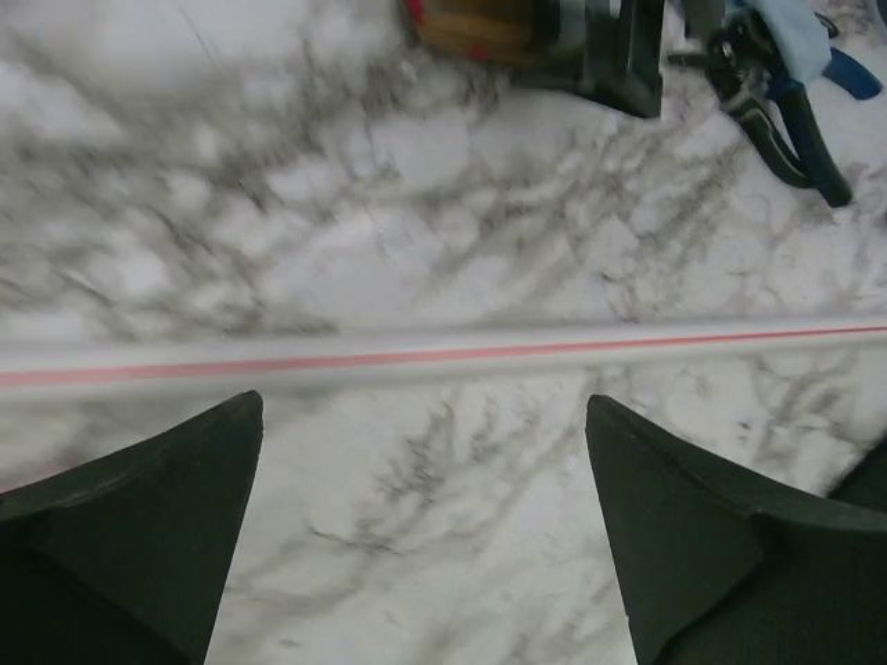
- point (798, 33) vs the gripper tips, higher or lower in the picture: higher
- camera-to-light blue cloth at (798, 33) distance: 358 millimetres
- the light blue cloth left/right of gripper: right
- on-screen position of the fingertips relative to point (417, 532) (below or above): above
